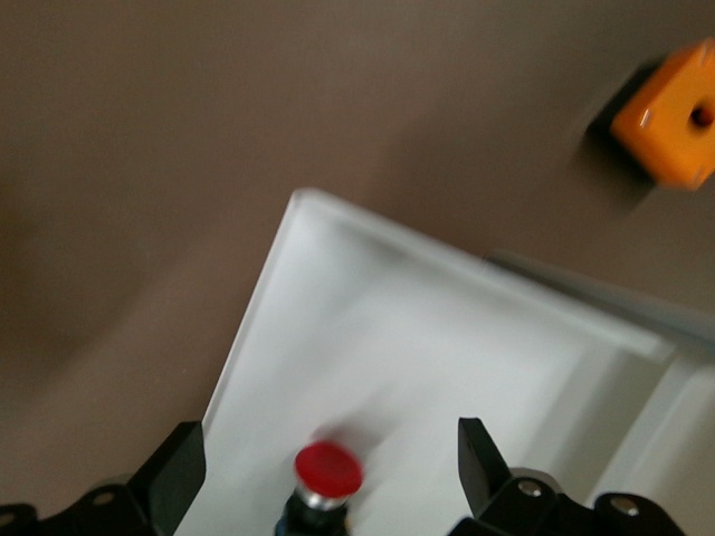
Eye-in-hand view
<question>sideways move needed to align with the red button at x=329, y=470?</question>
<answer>Left 0.7 cm.</answer>
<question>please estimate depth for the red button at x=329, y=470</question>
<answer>Around 25.0 cm.</answer>
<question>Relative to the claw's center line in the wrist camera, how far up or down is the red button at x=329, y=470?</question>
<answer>Down 6.7 cm.</answer>
